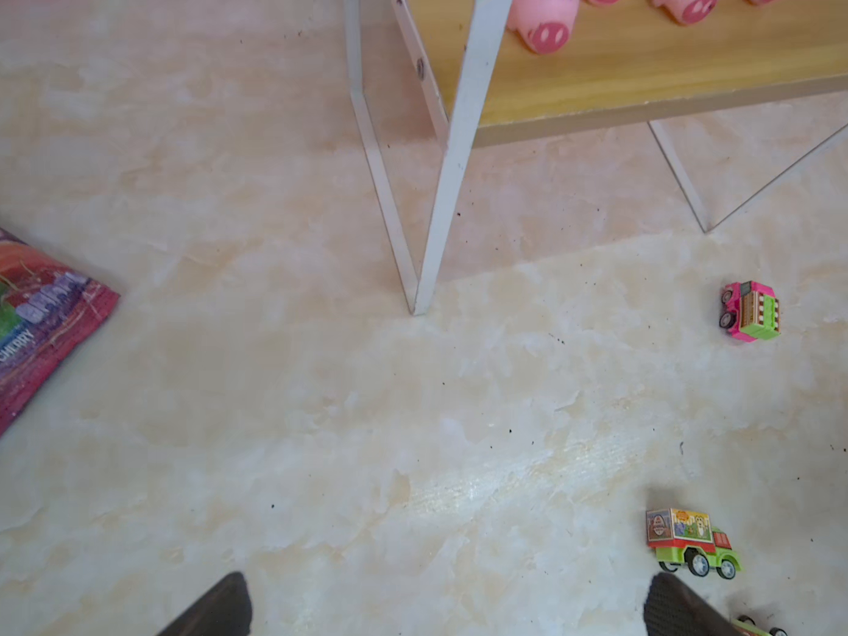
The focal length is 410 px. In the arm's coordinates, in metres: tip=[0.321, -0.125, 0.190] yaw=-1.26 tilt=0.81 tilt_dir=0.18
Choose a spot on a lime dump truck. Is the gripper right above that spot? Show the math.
Lime dump truck: pixel (680, 537)
Spot straight below the gripper: (410, 541)
Error right in the image ≈ 0.173 m
Error up in the image ≈ 0.000 m
Image right, in the arm's axes = (cos(yaw), sin(yaw)) = (cos(-1.26), sin(-1.26)) = (0.306, -0.952)
Image up, in the arm's axes = (-sin(yaw), cos(yaw)) = (0.952, 0.306)
Move = error right · image right + error up · image up = 0.173 · (0.306, -0.952) + 0.000 · (0.952, 0.306) = (0.053, -0.165) m
Goal = tip + move = (0.321, -0.125) + (0.053, -0.165) = (0.374, -0.290) m
Length of the move = √(0.053² + (-0.165)²) = 0.173 m
Lined up (within 0.02 m)? 0.173 ≥ 0.02, so no
